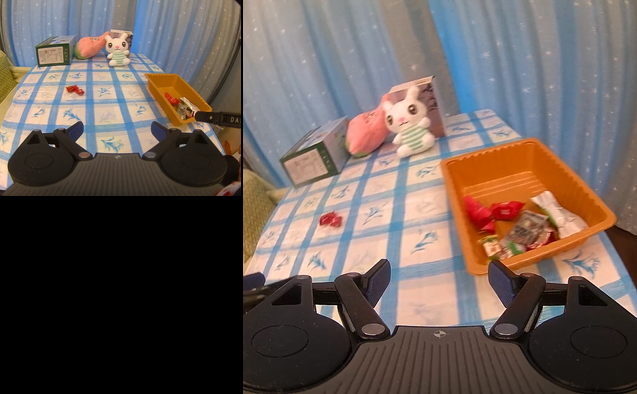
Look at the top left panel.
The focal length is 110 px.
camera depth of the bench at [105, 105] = 39.4cm.
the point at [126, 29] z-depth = 74.9cm.
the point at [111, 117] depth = 35.9cm.
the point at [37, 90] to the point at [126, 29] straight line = 72.1cm.
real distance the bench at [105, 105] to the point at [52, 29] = 87.4cm.
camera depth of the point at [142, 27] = 78.2cm.
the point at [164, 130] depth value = 10.2cm.
